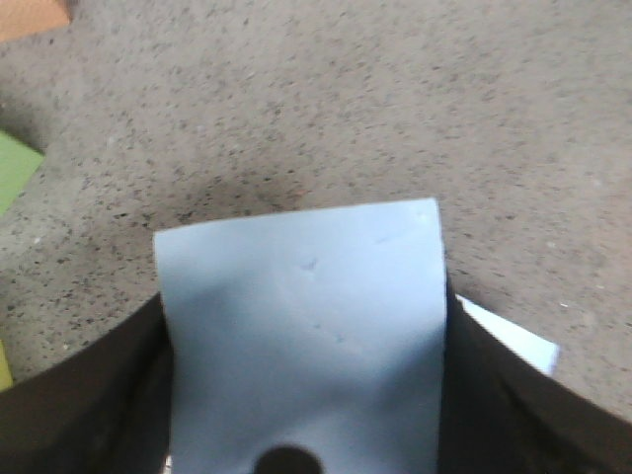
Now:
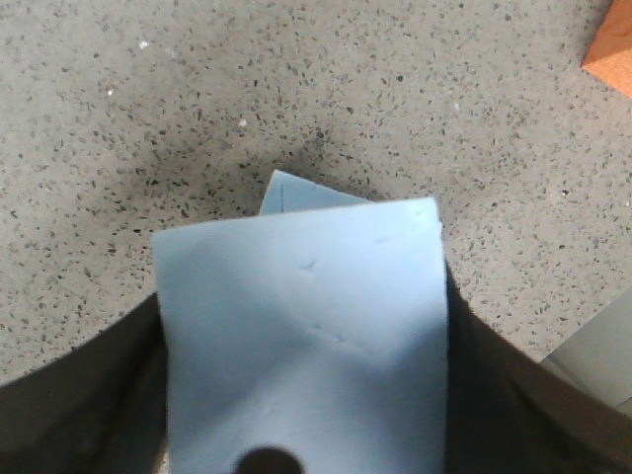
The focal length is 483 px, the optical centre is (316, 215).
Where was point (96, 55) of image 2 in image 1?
[290, 171]
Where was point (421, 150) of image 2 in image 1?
[522, 275]
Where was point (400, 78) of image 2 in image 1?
[511, 217]
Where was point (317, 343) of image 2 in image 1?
moved
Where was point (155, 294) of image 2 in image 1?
on the gripper
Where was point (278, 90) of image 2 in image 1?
hidden
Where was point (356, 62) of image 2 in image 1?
[479, 201]
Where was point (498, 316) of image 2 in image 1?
hidden
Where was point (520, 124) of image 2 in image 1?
[601, 266]
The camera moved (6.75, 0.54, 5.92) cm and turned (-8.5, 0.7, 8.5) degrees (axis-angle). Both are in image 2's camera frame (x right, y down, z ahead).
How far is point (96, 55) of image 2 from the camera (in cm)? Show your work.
Same point in image 1: (290, 171)
Lens distortion: small
Corrected for the turn = (290, 171) rotated by (8.5, -0.7, -8.5) degrees = (272, 102)
Shift in x = 272 − 96 = 176 px
Pixels from centre = 272 − 316 = -44 px
Depth = (focal length × move right − pixels from centre × move ahead) / shift = (483 × 6.75 − (-44) × 5.92) / 176 = (3260.25 − (-260.48)) / 176 = 3520.73 / 176 = 20.0 cm
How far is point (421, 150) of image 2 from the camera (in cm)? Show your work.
Same point in image 1: (522, 275)
Lens distortion: small
Corrected for the turn = (522, 275) rotated by (8.5, -0.7, -8.5) degrees = (516, 173)
Shift in x = 516 − 421 = 95 px
Pixels from centre = 516 − 316 = 200 px
Depth = (focal length × move right − pixels from centre × move ahead) / shift = (483 × 6.75 − 200 × 5.92) / 95 = (3260.25 − 1184) / 95 = 2076.25 / 95 = 21.9 cm
